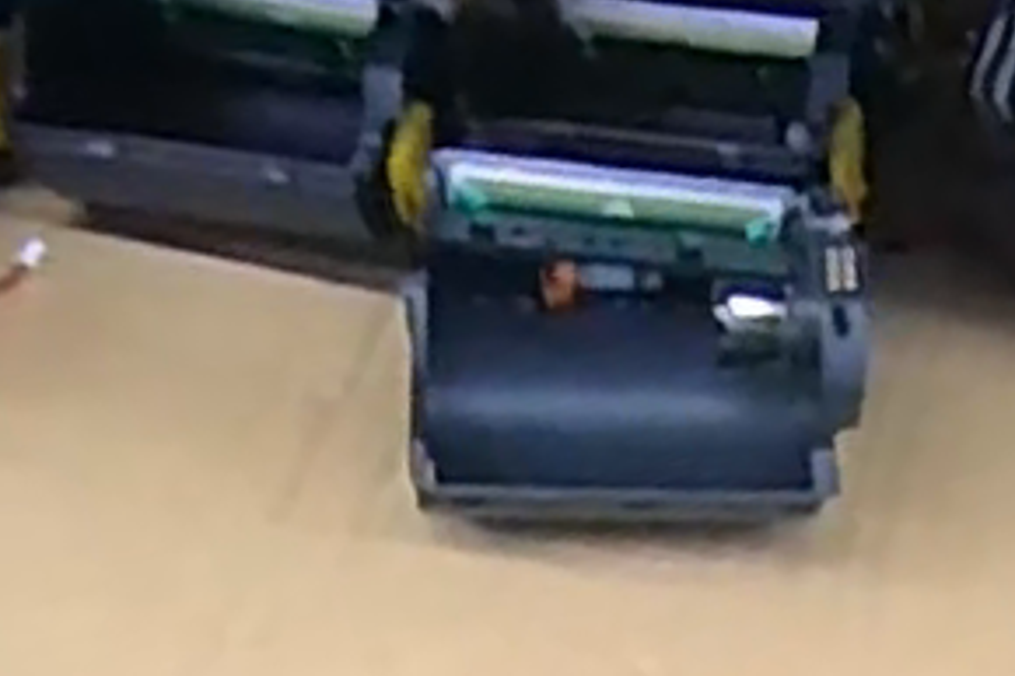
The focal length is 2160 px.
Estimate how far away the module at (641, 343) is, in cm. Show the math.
Endpoints: (407, 332), (869, 332)
Actual span: about 7.3 cm
Span in the image = 869 - 407 = 462 px
Depth = focal length * actual span / span in the image = 2160 * 7.3 / 462 = 34.1 cm
